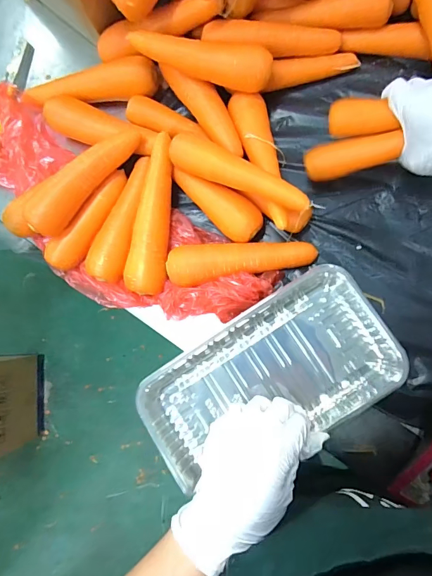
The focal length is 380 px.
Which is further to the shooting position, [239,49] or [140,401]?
[239,49]

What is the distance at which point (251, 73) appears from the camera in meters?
0.443

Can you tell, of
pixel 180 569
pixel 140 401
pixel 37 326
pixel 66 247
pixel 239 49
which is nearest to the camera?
pixel 180 569

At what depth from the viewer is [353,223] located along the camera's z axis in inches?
18.87

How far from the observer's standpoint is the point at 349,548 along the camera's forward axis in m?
0.239

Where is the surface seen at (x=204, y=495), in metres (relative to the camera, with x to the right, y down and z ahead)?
(-0.010, 0.173, 0.319)

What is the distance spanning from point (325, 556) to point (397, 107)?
0.398 m

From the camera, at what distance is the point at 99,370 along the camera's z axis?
1.338 m

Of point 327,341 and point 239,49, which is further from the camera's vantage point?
point 239,49

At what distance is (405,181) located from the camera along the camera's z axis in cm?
47.2

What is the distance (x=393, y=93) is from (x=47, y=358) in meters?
1.307

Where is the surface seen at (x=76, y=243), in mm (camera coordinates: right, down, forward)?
(-179, -58, 495)

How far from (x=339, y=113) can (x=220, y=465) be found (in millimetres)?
376

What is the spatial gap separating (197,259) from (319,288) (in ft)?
0.483

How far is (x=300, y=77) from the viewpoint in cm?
48.4

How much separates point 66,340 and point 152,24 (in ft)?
3.649

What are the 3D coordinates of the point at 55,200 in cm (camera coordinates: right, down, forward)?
(-19.2, -10.4, 46.0)

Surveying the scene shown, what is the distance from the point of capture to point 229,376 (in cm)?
39.4

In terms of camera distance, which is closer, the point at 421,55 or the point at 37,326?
the point at 421,55

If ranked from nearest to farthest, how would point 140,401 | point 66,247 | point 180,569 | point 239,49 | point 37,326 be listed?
point 180,569, point 140,401, point 239,49, point 66,247, point 37,326

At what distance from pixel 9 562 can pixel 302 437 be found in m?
1.535

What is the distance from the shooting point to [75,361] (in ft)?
4.432

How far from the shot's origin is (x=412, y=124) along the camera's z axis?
0.379 m
